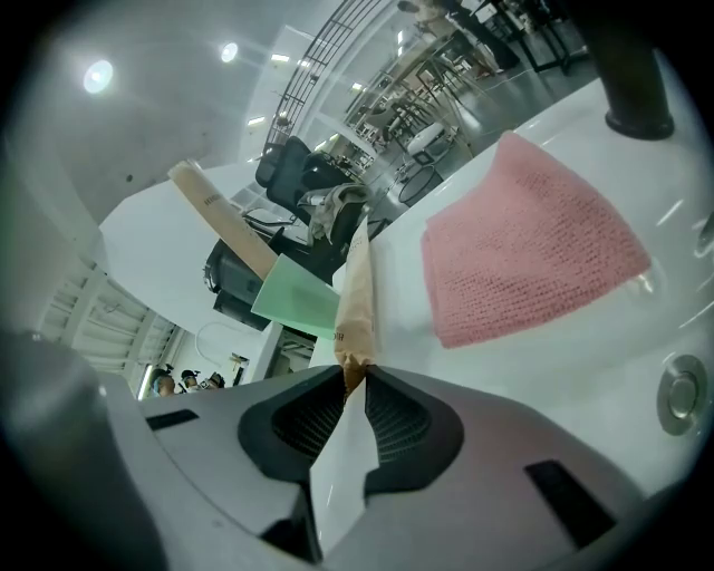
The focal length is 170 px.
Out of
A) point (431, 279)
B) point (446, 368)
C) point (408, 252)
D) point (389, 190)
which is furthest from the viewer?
point (389, 190)

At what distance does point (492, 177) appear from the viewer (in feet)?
0.286

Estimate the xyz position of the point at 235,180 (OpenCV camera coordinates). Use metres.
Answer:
(-2.250, -1.957, 2.491)

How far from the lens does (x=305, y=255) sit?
121.7 centimetres

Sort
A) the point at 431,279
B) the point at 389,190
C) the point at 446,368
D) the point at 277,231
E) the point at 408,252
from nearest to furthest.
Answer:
1. the point at 446,368
2. the point at 431,279
3. the point at 408,252
4. the point at 277,231
5. the point at 389,190

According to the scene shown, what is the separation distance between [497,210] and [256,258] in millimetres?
185

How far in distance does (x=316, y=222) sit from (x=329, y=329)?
99.2cm

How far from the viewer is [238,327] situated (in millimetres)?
1204

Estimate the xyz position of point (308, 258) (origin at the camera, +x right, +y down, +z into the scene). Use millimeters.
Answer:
(-340, -186, 1185)

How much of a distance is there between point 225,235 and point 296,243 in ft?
3.836

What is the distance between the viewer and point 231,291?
46.06 inches

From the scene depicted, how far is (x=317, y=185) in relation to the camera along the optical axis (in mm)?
1073

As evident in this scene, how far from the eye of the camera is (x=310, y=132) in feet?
14.325

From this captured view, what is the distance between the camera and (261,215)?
3.934 feet

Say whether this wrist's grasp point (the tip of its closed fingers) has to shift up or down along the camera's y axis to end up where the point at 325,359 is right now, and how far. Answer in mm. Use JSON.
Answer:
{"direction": "down", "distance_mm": 39}

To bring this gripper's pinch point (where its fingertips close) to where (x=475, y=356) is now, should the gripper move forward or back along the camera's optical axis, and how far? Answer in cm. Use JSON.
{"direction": "back", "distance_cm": 3.3}

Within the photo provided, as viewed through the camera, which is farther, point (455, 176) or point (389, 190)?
point (389, 190)

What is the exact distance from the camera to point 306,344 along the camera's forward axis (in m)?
0.794

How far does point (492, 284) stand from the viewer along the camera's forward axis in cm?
6.9

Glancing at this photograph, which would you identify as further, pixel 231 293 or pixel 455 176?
pixel 231 293

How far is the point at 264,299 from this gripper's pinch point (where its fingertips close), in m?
0.089

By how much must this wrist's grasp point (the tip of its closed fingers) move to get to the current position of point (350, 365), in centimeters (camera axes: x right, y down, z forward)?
(0.4, 0.0, -0.3)

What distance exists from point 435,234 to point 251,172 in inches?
160.95

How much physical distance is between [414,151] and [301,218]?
3.938ft

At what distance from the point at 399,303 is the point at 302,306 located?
8.9 cm

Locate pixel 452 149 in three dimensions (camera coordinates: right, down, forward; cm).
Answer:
(82.7, -114.8, 110.4)
